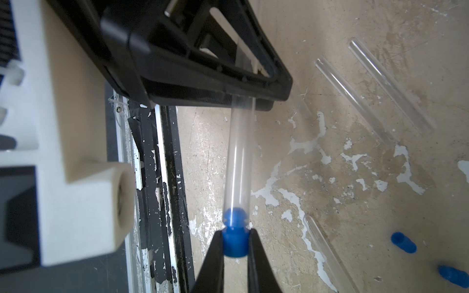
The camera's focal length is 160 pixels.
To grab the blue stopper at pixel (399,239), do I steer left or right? Right
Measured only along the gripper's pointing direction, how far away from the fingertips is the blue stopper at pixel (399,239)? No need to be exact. Approx. 3 inches
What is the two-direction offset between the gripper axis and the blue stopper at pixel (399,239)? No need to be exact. Right: 8 inches, down: 4 inches
